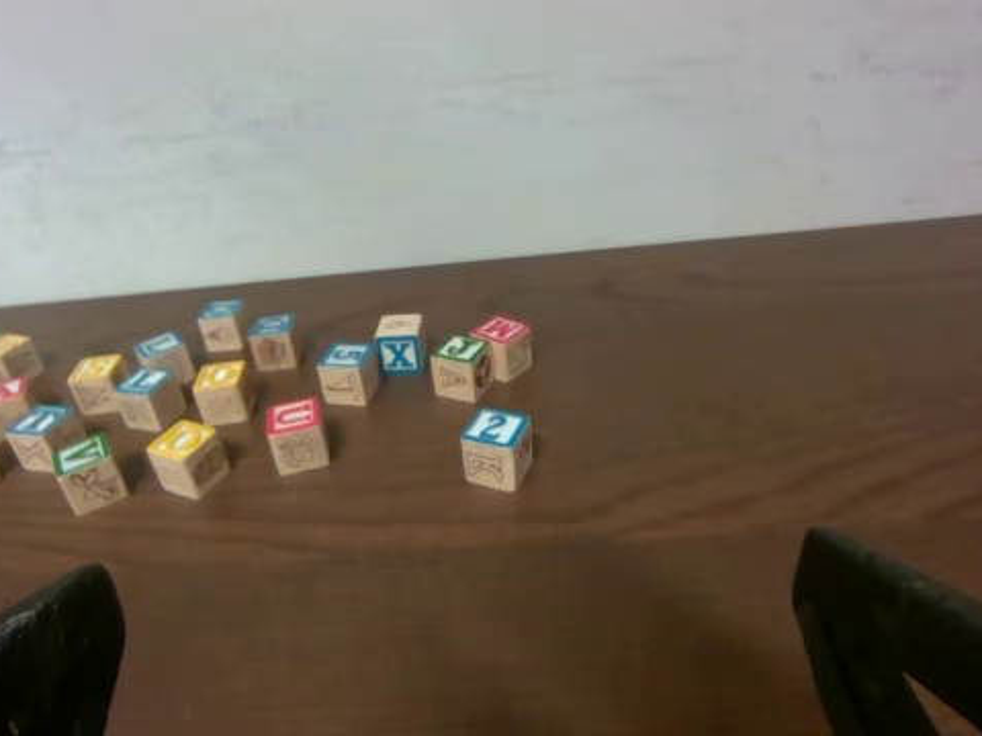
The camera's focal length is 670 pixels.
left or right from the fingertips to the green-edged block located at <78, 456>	left
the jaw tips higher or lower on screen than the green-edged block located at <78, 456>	lower
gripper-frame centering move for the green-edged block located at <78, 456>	20.3 centimetres left, then 13.0 centimetres down
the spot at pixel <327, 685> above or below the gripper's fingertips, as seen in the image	below
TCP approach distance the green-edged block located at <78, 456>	24.2 centimetres
